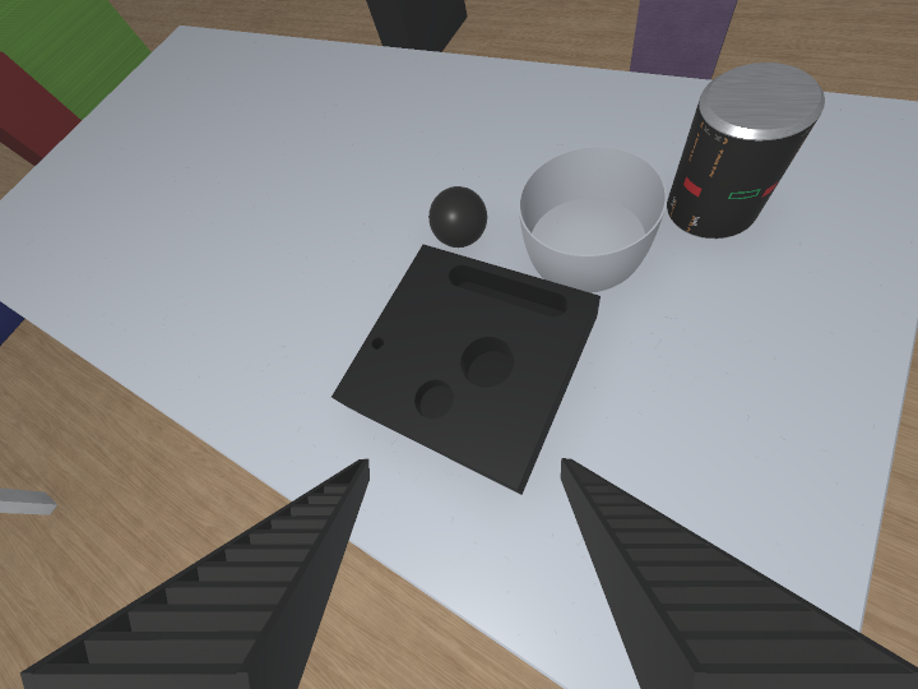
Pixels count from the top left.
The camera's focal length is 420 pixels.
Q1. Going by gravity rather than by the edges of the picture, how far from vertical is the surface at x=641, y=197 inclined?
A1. roughly 5°

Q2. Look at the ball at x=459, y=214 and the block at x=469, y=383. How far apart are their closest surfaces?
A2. roughly 1.4cm

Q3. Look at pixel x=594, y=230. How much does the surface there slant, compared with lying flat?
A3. roughly 0°

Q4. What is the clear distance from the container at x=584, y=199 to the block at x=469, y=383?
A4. roughly 1.1cm

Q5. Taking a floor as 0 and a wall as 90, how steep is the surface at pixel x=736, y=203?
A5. roughly 90°

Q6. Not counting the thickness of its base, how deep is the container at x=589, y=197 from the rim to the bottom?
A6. roughly 5.6cm

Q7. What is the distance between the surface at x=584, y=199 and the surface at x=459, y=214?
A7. roughly 12.8cm

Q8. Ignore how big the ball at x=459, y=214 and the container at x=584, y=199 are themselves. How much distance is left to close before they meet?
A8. roughly 3.6cm

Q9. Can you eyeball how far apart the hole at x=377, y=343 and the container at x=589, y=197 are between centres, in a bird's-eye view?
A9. roughly 21.0cm

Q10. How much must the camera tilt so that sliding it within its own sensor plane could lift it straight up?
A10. roughly 62°

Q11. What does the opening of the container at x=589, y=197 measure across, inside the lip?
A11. roughly 11.1cm

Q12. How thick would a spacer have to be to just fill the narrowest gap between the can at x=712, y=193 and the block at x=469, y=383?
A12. roughly 11.2cm

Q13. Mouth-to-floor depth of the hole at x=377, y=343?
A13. roughly 1.5cm

